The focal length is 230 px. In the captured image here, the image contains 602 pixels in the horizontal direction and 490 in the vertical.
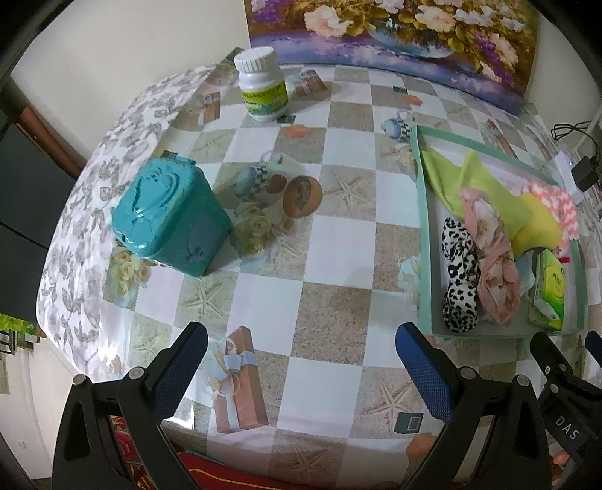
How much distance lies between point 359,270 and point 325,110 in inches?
9.13

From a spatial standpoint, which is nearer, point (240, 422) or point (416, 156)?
point (240, 422)

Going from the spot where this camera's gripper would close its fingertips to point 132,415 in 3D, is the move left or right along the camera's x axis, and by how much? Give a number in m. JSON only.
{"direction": "left", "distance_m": 0.049}

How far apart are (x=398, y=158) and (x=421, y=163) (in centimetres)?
4.7

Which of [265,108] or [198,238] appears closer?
[198,238]

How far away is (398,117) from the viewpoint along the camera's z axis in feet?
0.85

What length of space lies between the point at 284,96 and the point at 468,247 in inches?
10.87

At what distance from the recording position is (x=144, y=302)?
21.3 centimetres

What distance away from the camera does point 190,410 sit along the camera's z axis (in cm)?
16.9

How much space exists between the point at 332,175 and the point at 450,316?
18.3 cm

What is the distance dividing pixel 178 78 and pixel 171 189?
1.725ft

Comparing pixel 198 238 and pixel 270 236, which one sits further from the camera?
pixel 270 236

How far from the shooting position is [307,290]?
0.660ft

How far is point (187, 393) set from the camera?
17.6 cm

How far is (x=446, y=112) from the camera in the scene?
0.26m

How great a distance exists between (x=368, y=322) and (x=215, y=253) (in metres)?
0.16

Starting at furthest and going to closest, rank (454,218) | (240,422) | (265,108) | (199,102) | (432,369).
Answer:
(199,102)
(265,108)
(454,218)
(240,422)
(432,369)

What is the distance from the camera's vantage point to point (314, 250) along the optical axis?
0.21 metres

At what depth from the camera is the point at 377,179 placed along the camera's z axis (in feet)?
0.76

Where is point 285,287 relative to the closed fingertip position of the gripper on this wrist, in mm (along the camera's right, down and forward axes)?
(-13, -10, 74)

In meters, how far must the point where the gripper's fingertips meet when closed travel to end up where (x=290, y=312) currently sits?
0.07

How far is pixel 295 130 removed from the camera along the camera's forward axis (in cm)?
26.6

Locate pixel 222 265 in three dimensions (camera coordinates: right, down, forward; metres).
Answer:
(-0.076, 0.006, 0.218)

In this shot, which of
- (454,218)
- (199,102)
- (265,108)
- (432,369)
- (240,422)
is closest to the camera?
(432,369)

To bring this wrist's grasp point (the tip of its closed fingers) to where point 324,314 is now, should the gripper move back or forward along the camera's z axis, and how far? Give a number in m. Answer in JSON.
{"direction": "forward", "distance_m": 0.062}

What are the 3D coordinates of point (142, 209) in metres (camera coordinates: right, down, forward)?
(-0.119, -0.037, 0.143)

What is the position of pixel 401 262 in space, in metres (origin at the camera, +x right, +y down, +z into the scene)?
(0.094, 0.003, 0.200)
